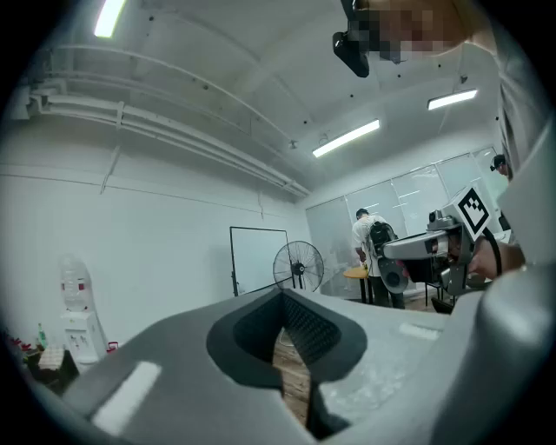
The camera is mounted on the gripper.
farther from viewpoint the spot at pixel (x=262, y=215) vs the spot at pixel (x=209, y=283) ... the spot at pixel (x=262, y=215)
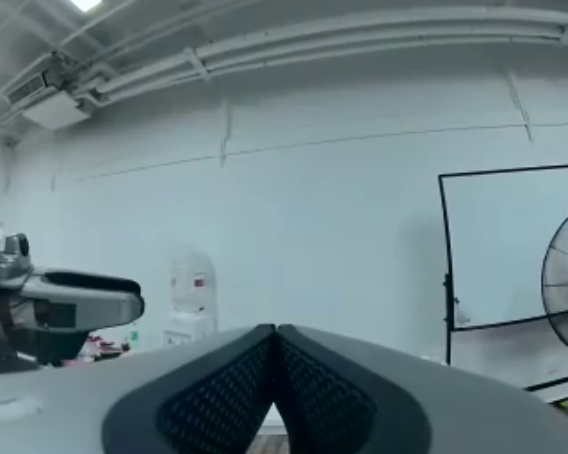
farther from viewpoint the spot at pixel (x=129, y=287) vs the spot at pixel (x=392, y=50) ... the spot at pixel (x=392, y=50)
